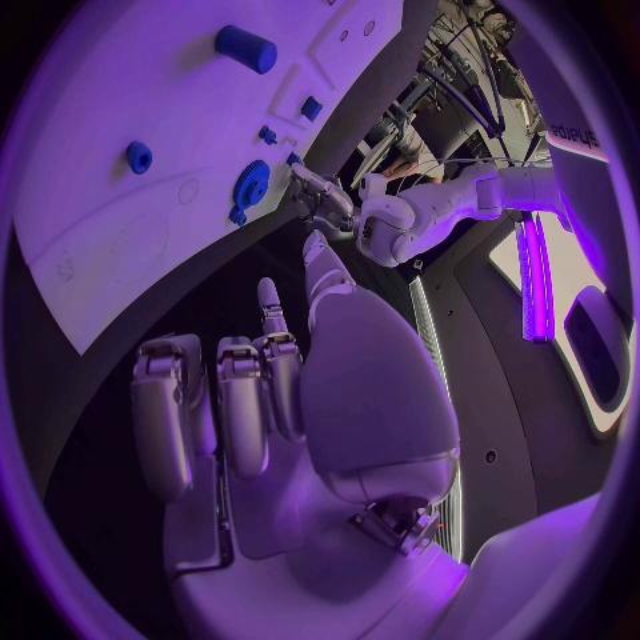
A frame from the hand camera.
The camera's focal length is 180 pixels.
[INFO] the spot at [330, 146] range from camera: 0.37 m
[INFO] the spot at [378, 135] depth from viewpoint: 1.26 m
[INFO] the spot at [452, 351] depth estimate: 1.30 m
[INFO] the spot at [452, 244] camera depth: 2.04 m
[INFO] the spot at [454, 244] camera depth: 2.01 m
[INFO] Distance (the spot at [378, 135], the spot at [330, 146]): 1.46 m
